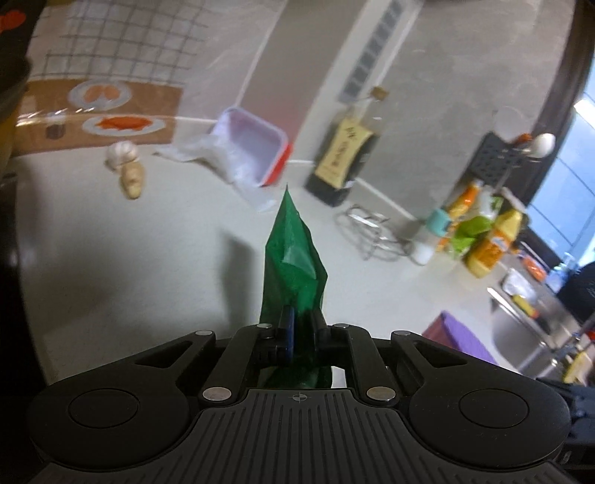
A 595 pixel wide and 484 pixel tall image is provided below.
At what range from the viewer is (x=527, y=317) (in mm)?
666

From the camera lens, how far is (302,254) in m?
0.172

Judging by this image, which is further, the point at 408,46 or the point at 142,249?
the point at 408,46

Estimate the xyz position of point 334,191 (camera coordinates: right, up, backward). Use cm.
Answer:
(7.2, 11.2, -55.8)

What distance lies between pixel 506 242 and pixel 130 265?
0.813 m

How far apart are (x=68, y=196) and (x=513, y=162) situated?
2.541ft

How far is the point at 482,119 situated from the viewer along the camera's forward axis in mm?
451

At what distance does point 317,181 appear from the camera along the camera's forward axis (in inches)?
22.49

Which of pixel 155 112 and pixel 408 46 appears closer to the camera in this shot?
pixel 155 112

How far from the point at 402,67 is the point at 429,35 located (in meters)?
0.114

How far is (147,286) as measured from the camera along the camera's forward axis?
0.230 meters

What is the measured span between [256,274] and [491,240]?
0.655m

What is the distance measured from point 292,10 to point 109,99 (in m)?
0.401

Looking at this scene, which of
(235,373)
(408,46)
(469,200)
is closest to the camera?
(235,373)

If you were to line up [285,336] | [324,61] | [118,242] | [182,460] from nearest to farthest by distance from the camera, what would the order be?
[182,460], [285,336], [118,242], [324,61]

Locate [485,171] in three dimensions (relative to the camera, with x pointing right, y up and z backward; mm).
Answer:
(401, 161, -488)

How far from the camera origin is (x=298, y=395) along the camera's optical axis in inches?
2.39

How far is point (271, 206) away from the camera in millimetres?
450

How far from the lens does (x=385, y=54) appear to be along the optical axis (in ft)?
1.608

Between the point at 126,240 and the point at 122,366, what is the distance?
0.240 m

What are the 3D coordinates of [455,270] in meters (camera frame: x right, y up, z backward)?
(0.402, -0.062, -0.638)

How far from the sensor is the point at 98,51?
265 mm

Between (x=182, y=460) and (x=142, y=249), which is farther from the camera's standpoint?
(x=142, y=249)
